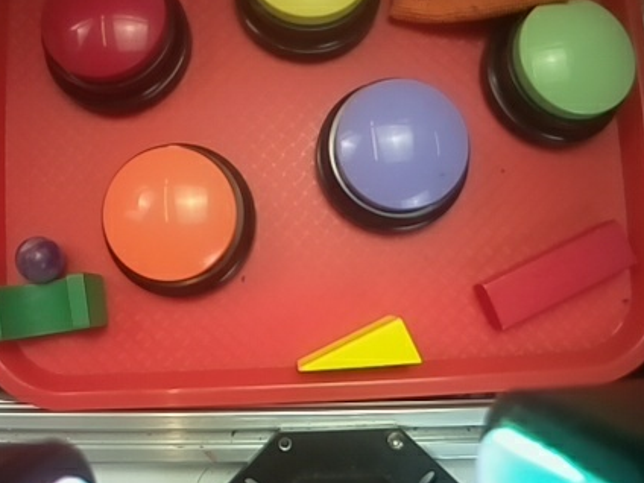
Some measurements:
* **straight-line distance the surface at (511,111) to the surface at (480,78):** 29 mm
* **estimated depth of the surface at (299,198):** 296 mm
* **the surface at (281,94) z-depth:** 304 mm
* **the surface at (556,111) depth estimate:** 291 mm
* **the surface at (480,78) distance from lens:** 313 mm
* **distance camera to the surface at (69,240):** 284 mm
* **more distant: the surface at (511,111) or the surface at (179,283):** the surface at (511,111)
